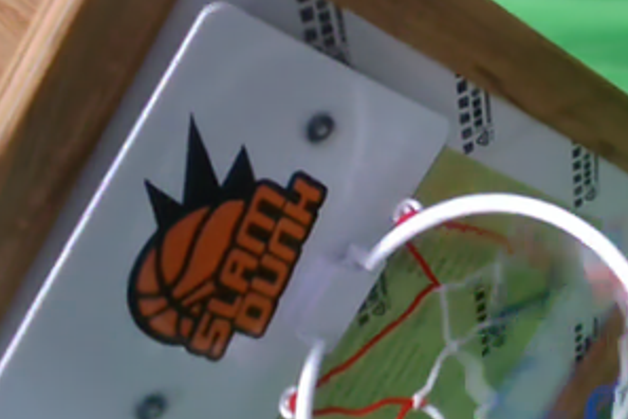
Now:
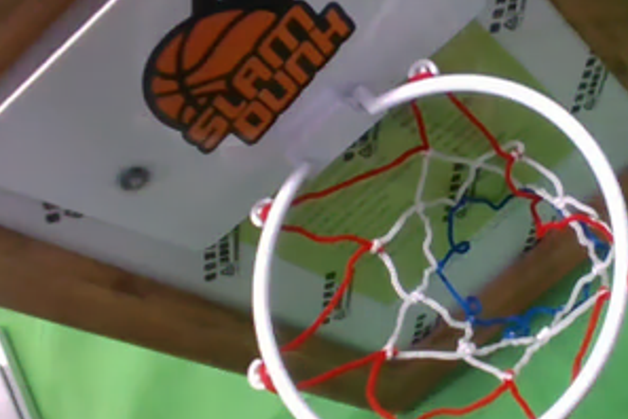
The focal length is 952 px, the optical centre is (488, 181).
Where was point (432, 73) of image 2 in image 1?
[416, 209]
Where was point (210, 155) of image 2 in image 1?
[221, 361]
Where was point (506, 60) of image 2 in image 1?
[490, 175]
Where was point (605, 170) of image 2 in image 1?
[615, 255]
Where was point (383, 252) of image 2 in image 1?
[427, 405]
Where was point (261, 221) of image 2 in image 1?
[290, 412]
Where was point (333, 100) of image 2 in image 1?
[327, 267]
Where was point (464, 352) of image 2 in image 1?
out of view
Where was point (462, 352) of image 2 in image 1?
out of view
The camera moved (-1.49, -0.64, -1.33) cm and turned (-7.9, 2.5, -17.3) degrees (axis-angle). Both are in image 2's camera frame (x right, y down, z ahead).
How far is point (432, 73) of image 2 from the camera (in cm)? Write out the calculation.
In image 1: (416, 209)
Lens distortion: small
Corrected for the turn = (416, 209) rotated by (7.9, -2.5, 17.3) degrees = (389, 50)
Parallax in x = 389 - 432 = -43 px
Pixels from centre = 389 - 488 = -99 px
Depth = (focal length × move right - pixels from centre × move ahead) / parallax = (952 × (-1.49) - (-99) × (-1.33)) / (-43) = (-1418.48 - 131.67) / (-43) = -1550.15 / (-43) = 36.1 cm
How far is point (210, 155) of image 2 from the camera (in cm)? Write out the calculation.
In image 1: (221, 361)
Lens distortion: small
Corrected for the turn = (221, 361) rotated by (7.9, -2.5, 17.3) degrees = (157, 138)
Parallax in x = 157 - 210 = -53 px
Pixels from centre = 157 - 488 = -331 px
Depth = (focal length × move right - pixels from centre × move ahead) / parallax = (952 × (-1.49) - (-331) × (-1.33)) / (-53) = (-1418.48 - 440.23) / (-53) = -1858.71 / (-53) = 35.1 cm
